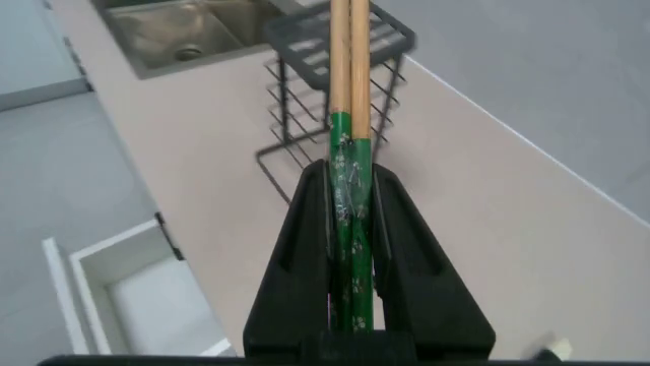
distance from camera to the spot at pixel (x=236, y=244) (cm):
43
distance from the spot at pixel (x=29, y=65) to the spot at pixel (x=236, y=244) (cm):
159
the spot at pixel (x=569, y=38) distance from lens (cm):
53
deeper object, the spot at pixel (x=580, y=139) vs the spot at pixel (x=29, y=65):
spot at pixel (x=29, y=65)
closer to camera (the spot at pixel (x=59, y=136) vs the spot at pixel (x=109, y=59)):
spot at pixel (x=109, y=59)
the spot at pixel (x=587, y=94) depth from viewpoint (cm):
54
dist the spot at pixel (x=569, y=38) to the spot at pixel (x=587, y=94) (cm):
9
